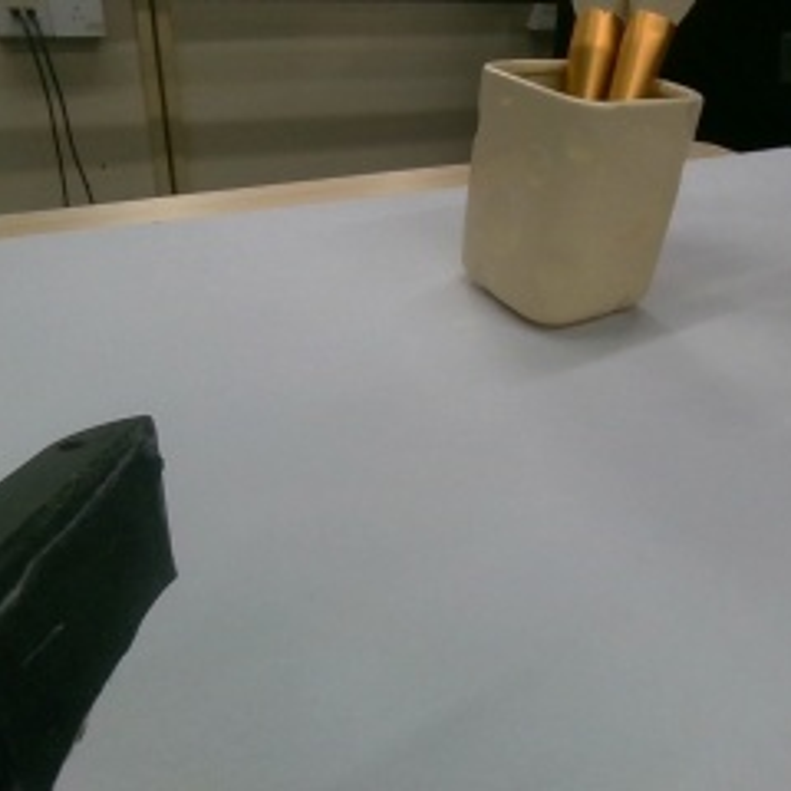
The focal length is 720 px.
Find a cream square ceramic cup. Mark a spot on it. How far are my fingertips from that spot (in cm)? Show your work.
Where the fingertips would meet: pixel (490, 443), depth ~ 11.4 cm
Cream square ceramic cup: pixel (578, 189), depth ~ 30.5 cm
Forward = object depth - fingertip depth = 30.5 - 11.4 = 19.1 cm
Right of the fingertips ~ 5.4 cm
Down from the fingertips ~ -9.6 cm
Total distance = sqrt(forward**2 + right**2 + down**2) = sqrt(19.1**2 + 5.4**2 + (-9.6)**2) = 22.0 cm
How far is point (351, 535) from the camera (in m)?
0.231
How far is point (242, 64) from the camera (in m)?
1.414
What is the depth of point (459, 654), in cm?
19.9
